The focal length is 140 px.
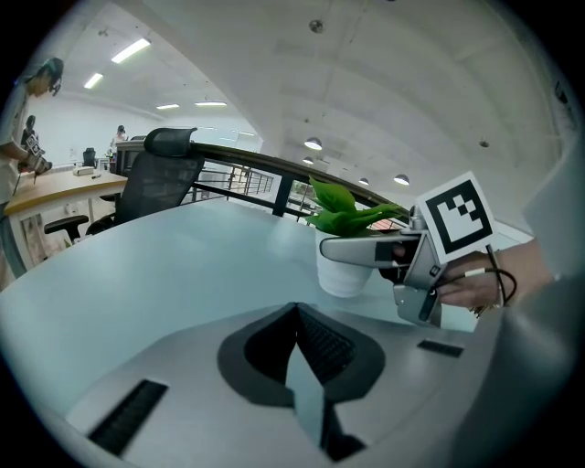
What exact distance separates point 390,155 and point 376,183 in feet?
6.946

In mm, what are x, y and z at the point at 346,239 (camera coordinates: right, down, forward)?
(58, 5, 139)

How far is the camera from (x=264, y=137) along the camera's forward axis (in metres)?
4.039

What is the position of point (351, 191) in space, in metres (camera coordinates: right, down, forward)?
(0.303, -0.221, 0.658)

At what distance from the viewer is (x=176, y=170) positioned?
501 mm

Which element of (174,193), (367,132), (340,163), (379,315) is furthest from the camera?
(340,163)

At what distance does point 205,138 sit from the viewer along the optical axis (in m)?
4.215

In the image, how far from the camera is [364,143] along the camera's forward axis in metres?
4.263

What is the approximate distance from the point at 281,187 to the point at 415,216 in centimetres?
62.2

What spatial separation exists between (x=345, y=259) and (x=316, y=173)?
602 millimetres

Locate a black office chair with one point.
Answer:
(157,177)

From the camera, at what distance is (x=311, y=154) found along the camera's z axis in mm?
5984

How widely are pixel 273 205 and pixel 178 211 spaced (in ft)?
1.458

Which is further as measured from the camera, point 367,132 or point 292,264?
point 367,132

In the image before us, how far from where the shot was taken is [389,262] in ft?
0.389

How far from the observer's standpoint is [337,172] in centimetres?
634.1

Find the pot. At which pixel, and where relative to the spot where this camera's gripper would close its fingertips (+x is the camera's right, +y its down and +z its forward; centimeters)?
[345, 270], offset (6.1, -0.7, 5.7)

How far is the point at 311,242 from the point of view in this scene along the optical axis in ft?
1.512

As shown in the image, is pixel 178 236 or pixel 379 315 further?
pixel 178 236
